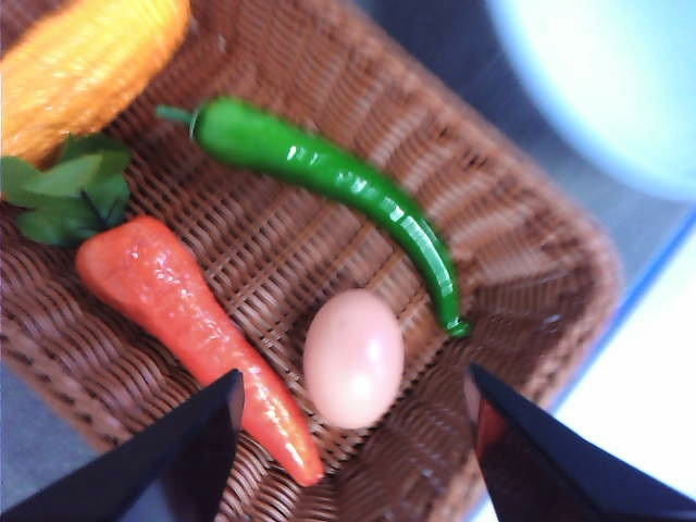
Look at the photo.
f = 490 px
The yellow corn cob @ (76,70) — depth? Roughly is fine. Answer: 8 in
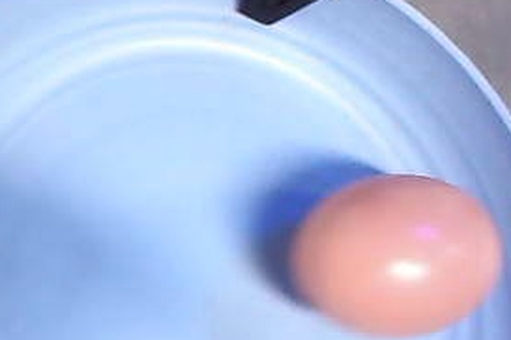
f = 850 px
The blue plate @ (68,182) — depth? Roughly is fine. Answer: 9 in
